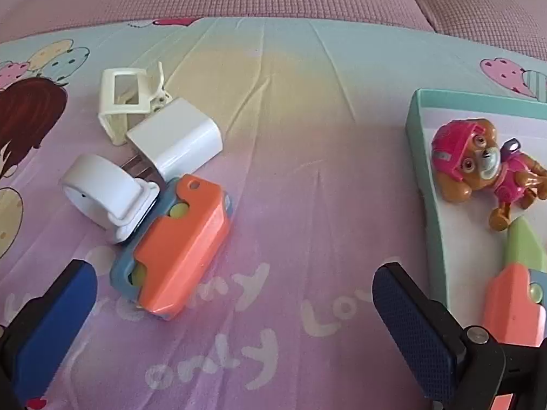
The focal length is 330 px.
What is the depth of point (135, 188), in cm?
14.6
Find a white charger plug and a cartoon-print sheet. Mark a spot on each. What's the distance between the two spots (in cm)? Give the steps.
White charger plug: at (180, 139), depth: about 18.1 cm
Cartoon-print sheet: at (279, 120), depth: about 21.1 cm
Offset in the image plane: about 6.1 cm
Depth offset = 21.1 - 18.1 = 3.0 cm
Distance = sqrt(offset in the image plane^2 + depth offset^2) = sqrt(6.1^2 + 3.0^2) = 6.8 cm
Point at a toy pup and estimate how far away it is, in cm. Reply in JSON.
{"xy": [487, 174], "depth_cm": 13.1}
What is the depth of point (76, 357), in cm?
13.2
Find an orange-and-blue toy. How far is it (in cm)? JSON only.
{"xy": [180, 246], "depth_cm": 14.7}
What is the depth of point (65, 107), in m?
0.25
